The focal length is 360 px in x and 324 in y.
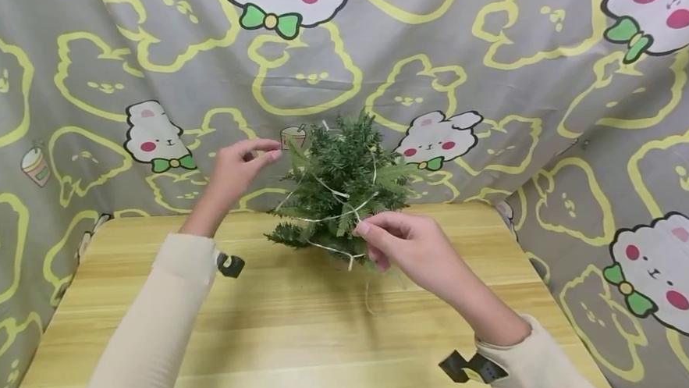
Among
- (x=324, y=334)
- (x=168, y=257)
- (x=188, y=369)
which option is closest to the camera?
(x=168, y=257)

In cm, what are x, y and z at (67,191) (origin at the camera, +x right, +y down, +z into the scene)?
(-56.1, -0.6, 70.2)

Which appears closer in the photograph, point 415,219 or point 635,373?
point 415,219

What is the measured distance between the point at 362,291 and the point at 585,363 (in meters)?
0.41

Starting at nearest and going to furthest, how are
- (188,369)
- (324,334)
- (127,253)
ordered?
(188,369) < (324,334) < (127,253)

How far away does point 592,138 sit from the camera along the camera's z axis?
0.68m

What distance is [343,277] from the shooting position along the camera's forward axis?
802 millimetres

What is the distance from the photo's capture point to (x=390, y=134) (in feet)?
2.60

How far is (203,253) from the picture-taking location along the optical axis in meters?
0.44

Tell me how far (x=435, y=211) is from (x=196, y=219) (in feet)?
2.12

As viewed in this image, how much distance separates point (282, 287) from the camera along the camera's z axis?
77.0 cm

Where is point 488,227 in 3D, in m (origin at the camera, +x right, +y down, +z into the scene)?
(0.351, 0.090, 0.920)

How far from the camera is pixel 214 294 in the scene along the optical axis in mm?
733

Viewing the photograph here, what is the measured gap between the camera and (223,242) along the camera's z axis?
2.778 ft

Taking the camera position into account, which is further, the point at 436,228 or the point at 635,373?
the point at 635,373

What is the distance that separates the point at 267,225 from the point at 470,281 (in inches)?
24.81

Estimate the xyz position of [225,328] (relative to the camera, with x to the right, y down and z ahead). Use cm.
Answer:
(-22.1, 27.7, 68.1)

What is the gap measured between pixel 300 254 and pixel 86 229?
0.48 m

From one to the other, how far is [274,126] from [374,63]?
9.76 inches

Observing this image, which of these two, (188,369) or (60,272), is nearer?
(188,369)

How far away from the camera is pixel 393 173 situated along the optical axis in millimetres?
626

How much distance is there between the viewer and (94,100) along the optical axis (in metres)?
0.63

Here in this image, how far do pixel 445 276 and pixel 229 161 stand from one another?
1.035ft
